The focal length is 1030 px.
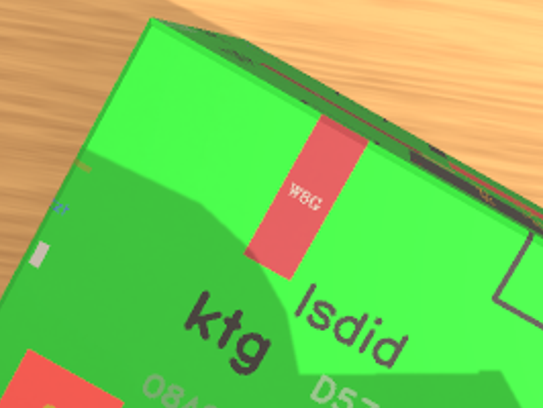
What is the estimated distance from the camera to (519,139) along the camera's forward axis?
18.9 cm

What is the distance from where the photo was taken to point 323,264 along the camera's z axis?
12.1 cm

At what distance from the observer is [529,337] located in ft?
0.390

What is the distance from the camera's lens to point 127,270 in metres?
0.124

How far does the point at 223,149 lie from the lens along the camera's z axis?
121 millimetres

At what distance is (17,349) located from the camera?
127mm
